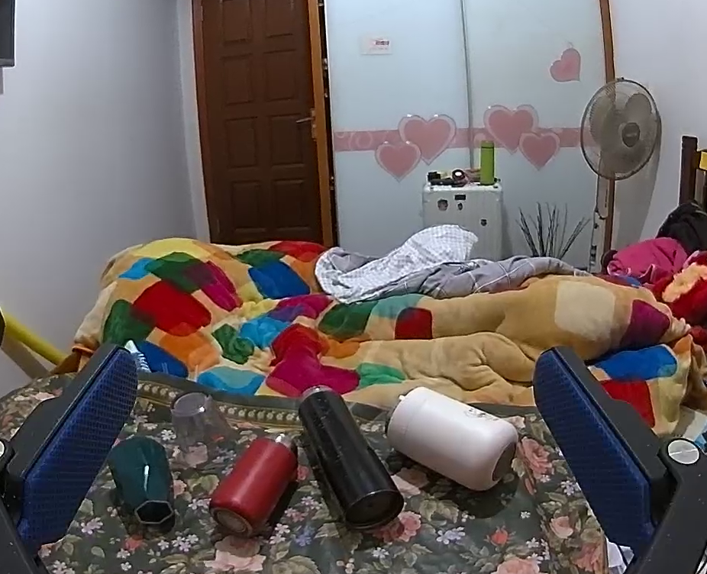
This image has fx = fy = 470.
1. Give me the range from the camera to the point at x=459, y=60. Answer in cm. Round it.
207 cm.
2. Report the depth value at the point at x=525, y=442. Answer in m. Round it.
0.56 m.
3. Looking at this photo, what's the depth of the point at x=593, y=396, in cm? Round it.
10 cm.
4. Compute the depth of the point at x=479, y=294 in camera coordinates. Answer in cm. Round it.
95 cm.
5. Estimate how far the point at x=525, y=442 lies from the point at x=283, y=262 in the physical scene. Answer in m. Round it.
0.89 m.
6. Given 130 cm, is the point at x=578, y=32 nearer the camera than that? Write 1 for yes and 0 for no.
0
